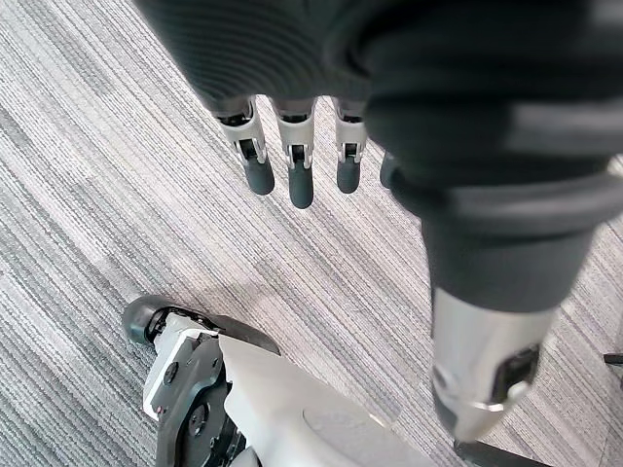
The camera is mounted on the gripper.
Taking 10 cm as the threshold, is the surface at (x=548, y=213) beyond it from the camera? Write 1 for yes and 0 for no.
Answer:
0
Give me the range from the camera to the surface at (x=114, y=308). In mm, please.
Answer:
428 mm
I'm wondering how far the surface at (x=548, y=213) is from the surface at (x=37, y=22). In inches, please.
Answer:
28.1 in
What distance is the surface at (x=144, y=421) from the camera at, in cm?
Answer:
41.6 cm
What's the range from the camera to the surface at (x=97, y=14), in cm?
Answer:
47.9 cm
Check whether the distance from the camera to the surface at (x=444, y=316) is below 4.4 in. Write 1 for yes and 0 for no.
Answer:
1
